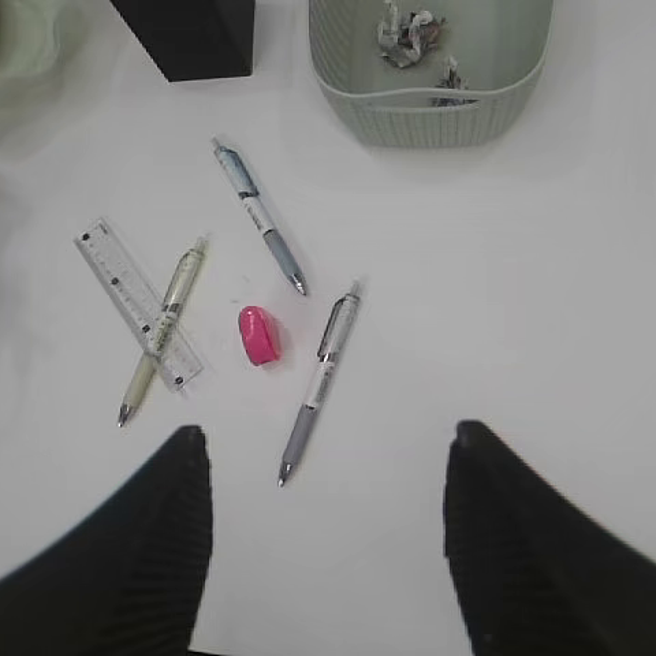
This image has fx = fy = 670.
### how far ahead of the gripper tips is the silver pen seen at <342, 320> along its axis
Give it in inches. Digits only.
12.7

### What's the fingertip-to-target distance if the target is the grey pen seen at <235, 170> in inches? Digits only.
16.6

